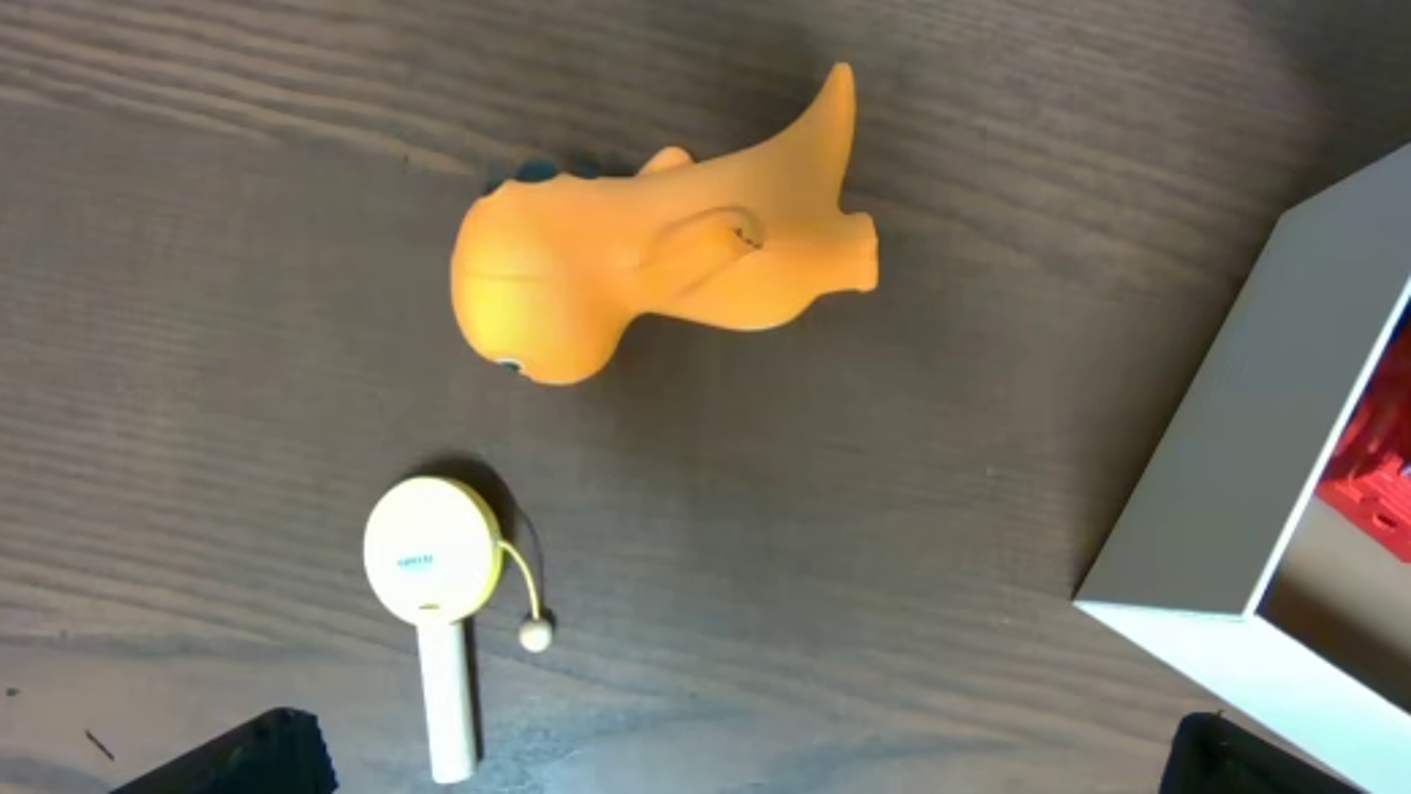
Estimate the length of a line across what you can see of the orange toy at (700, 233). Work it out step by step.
True size ≈ 13.2 cm
Edges: (458, 319), (842, 183)
Size in the image = √((842 - 458)² + (319 - 183)²) = 407 px
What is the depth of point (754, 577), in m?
0.323
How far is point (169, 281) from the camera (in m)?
0.320
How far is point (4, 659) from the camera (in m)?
0.298
